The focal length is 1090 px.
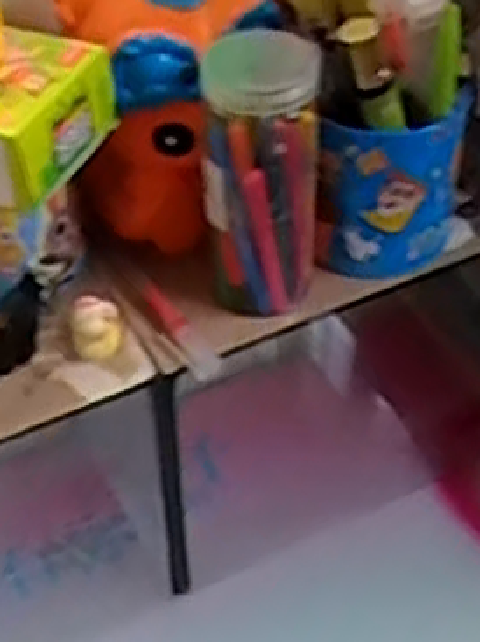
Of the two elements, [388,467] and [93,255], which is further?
[388,467]

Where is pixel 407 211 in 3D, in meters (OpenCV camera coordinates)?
(0.087, -0.057, 0.570)

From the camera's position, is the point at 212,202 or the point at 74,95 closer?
the point at 74,95

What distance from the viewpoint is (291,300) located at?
1.889 feet

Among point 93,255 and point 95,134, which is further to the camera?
point 93,255

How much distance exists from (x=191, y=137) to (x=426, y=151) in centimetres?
11.9

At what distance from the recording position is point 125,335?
0.551 meters

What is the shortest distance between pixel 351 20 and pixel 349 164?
69mm

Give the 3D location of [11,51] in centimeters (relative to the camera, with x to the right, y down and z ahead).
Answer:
(-10.6, -12.4, 50.9)

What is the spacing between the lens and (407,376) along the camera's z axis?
28.91 inches

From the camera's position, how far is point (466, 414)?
762 mm

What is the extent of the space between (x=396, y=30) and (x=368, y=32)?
0.049 ft

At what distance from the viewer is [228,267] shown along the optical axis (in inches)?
22.38

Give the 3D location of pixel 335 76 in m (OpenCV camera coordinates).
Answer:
(0.045, -0.115, 0.517)

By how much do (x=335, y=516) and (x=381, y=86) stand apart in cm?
33.1

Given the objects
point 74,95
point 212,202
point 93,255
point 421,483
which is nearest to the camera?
point 74,95

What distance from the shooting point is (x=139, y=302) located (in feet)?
1.901

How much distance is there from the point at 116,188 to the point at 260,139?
113 mm

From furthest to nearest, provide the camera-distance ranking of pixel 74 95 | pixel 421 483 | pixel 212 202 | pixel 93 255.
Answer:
pixel 421 483 > pixel 93 255 > pixel 212 202 > pixel 74 95

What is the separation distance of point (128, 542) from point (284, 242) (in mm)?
277

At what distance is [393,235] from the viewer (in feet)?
1.896

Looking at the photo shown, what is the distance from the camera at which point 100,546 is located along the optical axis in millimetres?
722

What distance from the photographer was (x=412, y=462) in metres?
0.726
